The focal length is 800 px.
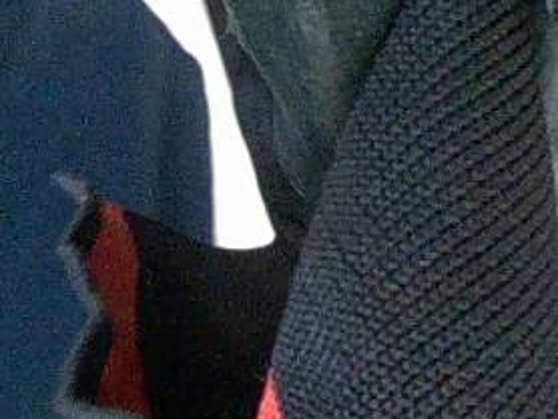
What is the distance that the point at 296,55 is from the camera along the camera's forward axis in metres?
0.067

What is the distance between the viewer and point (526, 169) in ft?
0.183

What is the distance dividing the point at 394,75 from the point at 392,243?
12 mm

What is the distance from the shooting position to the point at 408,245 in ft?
0.183

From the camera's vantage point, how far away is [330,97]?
0.226 feet

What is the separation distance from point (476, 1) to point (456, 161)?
0.46 inches

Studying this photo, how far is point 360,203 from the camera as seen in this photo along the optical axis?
0.059 m

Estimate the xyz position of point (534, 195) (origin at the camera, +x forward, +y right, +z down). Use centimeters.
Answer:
(5.6, 1.8, -0.1)

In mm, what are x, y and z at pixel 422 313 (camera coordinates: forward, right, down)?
(55, 10, 7)

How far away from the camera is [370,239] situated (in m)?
0.058

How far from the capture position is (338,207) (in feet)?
0.199

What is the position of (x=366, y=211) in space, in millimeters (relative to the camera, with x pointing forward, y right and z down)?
(58, 6, 0)

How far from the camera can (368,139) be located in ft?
0.195

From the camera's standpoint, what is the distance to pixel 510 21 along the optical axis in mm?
57
